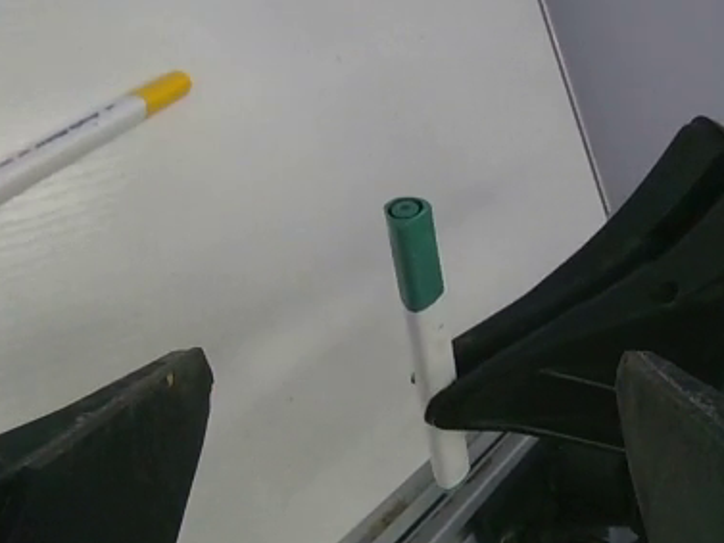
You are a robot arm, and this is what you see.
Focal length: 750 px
Distance (point (269,346), point (709,160)) (centimeters): 22.6
point (557,459) depth from viewpoint (centimeters): 50.1
nearer of point (56,233) and point (269,346): point (56,233)
